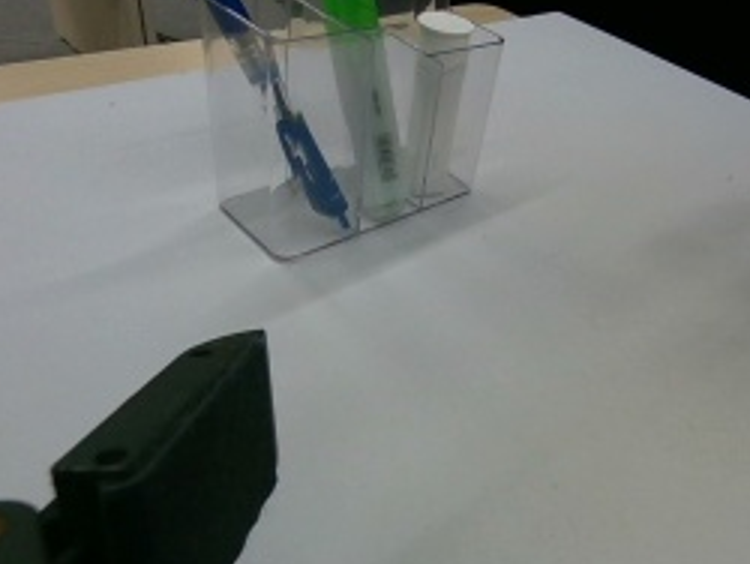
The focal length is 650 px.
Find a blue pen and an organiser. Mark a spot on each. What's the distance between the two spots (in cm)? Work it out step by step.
Blue pen: pixel (307, 163), depth ~ 27.2 cm
Organiser: pixel (349, 106), depth ~ 26.7 cm
Gap across the image ~ 2.9 cm
Depth gap = 27.2 - 26.7 = 0.5 cm
Straight-line distance = sqrt(gap across the image**2 + depth gap**2) = sqrt(2.9**2 + 0.5**2) = 2.9 cm
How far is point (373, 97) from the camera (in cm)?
27.3
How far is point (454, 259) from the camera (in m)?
0.32
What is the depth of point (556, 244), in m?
0.35
